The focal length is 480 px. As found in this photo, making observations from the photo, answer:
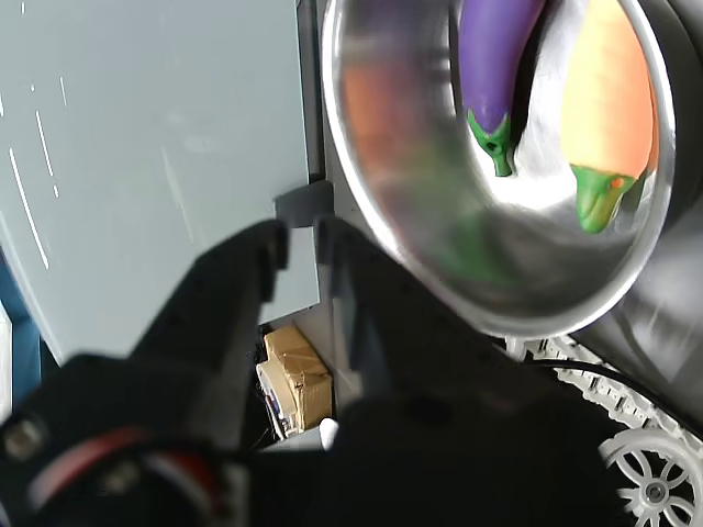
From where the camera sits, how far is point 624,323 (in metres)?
0.25

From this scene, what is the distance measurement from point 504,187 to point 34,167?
1.375 ft

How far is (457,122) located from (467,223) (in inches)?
2.75

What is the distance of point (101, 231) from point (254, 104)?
0.21 metres

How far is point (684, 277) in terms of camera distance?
202mm

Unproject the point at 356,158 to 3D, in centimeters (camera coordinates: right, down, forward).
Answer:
(1.0, -6.7, 28.9)

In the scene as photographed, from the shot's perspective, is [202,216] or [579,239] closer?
[579,239]

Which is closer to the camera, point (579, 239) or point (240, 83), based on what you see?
point (579, 239)

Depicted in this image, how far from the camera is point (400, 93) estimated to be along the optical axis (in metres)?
0.28

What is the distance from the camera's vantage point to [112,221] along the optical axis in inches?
17.62

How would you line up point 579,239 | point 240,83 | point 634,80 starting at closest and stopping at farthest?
point 634,80
point 579,239
point 240,83

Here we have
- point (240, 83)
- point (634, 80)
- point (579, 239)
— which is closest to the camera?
point (634, 80)

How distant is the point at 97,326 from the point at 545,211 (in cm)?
47.4

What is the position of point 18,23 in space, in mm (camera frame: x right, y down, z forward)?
(-310, -235, 304)

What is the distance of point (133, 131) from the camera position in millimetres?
416

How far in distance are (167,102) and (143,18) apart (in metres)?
0.10

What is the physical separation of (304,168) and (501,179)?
0.954 feet

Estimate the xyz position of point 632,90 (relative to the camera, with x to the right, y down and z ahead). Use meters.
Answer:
(0.138, -0.083, 0.173)

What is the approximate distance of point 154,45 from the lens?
0.39 meters

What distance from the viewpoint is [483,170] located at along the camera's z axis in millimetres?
297

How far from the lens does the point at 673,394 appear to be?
22.1 centimetres

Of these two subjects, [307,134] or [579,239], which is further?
[307,134]

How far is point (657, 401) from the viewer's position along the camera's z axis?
0.23m
